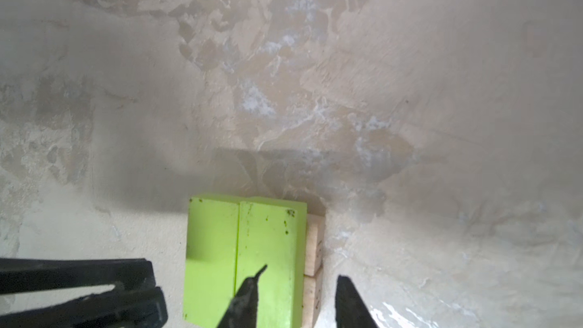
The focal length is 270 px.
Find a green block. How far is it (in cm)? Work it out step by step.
Position in the image: (214, 211)
Endpoints: (205, 327), (216, 195)
Span in pixels = sqrt((216 - 205)**2 + (327 - 195)**2) = 132 px
Actual span ~ 6.2 cm
Depth = focal length * actual span / span in pixels = 270 * 6.2 / 132 = 12.7 cm
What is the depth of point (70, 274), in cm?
11.6
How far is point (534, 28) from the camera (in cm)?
11.8
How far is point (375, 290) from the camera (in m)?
0.138
